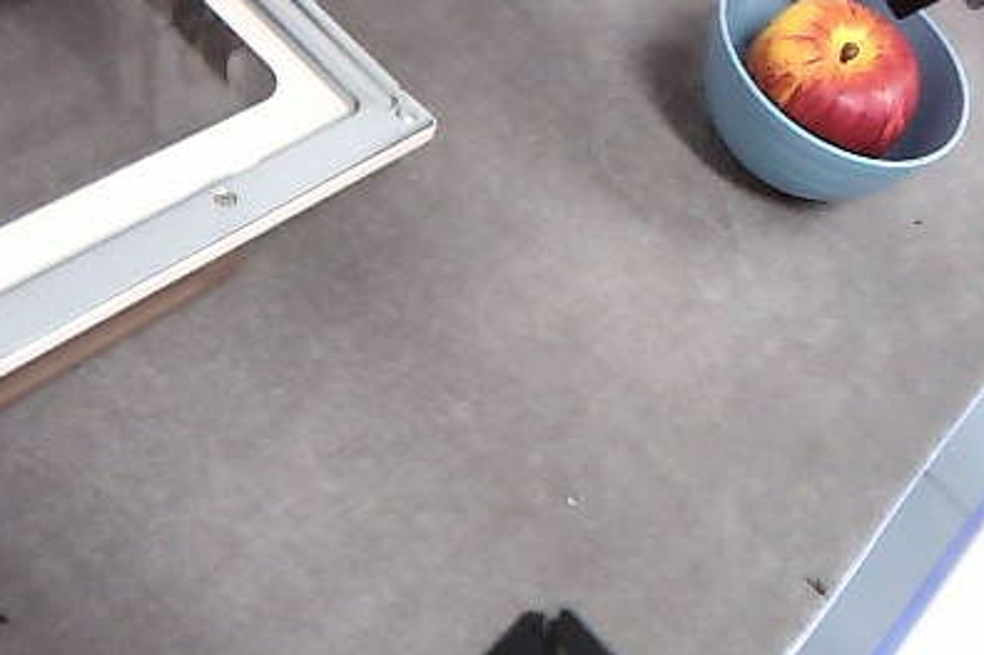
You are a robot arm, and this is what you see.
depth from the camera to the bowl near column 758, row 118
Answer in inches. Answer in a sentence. Looking through the camera, the bowl near column 758, row 118 is about 18.1 in away.
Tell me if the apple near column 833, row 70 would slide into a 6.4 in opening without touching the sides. yep
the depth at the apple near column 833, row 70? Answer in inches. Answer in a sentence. The camera is separated from the apple near column 833, row 70 by 18.4 in.
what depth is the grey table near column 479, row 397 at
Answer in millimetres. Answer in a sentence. Relative to the camera, the grey table near column 479, row 397 sits at a depth of 412 mm.
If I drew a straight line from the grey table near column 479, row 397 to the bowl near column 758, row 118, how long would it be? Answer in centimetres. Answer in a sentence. In the real scene, the grey table near column 479, row 397 and the bowl near column 758, row 118 are separated by 16.6 cm, point to point.
